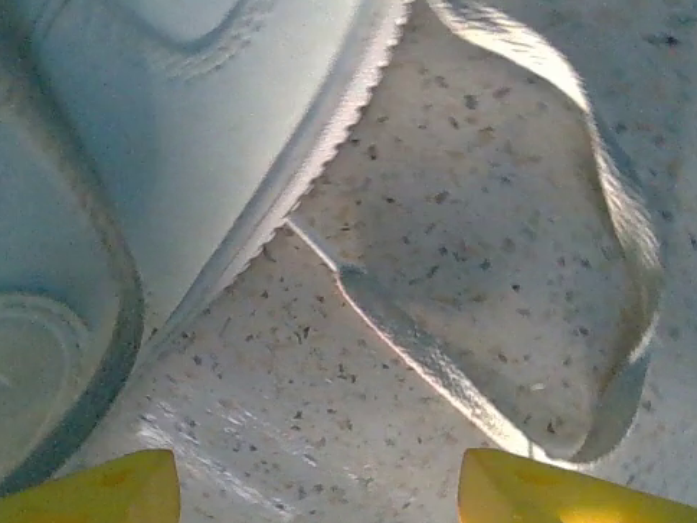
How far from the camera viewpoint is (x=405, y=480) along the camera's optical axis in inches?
5.67

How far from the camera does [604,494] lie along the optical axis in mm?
74

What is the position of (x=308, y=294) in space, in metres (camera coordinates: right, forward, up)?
(-0.010, 0.139, -0.008)

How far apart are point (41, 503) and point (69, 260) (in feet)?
0.113

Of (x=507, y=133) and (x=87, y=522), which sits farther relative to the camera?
(x=507, y=133)

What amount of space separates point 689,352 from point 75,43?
5.53 inches

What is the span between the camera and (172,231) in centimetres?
9.6

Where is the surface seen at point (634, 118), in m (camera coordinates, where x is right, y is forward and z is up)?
(0.063, 0.129, 0.032)

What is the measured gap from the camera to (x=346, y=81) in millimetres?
110

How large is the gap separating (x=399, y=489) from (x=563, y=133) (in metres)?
0.095

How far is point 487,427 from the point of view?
14.1 centimetres

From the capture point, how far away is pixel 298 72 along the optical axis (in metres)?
0.098

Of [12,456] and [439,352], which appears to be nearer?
[12,456]

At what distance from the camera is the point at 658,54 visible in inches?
4.99

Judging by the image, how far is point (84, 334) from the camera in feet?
0.293

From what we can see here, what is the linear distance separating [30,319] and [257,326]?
0.065m

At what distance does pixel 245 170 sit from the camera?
10.1 cm

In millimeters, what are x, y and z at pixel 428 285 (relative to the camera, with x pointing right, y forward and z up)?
(19, 137, -6)

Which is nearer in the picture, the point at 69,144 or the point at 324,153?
the point at 69,144

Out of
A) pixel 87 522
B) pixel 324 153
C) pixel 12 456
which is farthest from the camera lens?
pixel 324 153

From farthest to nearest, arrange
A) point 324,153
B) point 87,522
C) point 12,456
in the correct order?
1. point 324,153
2. point 12,456
3. point 87,522

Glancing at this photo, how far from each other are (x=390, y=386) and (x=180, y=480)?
6.3 cm

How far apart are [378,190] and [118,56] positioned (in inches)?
2.76
